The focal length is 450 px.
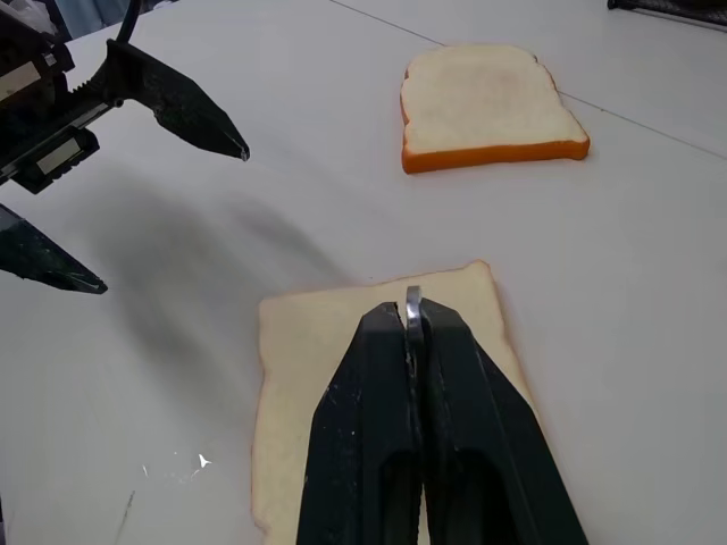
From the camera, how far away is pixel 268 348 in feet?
0.669

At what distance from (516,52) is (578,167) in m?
0.129

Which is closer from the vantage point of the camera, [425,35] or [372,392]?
[372,392]

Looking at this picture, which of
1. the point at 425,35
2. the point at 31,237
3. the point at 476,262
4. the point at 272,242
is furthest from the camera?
the point at 425,35

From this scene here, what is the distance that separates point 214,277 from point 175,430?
86 mm

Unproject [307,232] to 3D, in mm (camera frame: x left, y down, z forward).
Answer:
(30, -23, 264)

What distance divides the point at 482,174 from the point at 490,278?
0.092 metres

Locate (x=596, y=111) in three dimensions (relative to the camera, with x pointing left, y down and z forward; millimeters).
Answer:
(-161, -109, 303)

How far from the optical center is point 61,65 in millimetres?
193

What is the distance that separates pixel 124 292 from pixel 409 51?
1.015 feet

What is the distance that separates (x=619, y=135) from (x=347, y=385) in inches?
11.38

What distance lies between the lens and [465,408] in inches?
2.51

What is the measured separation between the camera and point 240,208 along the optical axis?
0.286m

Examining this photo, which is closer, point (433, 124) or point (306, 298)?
point (306, 298)

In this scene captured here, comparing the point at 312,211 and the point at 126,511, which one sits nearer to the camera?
the point at 126,511

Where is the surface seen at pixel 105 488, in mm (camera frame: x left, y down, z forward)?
(105, 90, 184)

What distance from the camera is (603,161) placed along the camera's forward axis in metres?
0.269

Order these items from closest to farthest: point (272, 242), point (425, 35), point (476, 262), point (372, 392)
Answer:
point (372, 392) → point (476, 262) → point (272, 242) → point (425, 35)

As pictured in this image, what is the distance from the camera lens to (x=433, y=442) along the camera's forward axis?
0.216ft

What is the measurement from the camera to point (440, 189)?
273 mm

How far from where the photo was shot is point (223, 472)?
0.182 metres

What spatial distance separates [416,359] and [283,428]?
4.68 inches

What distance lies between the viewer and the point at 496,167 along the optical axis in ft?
0.917
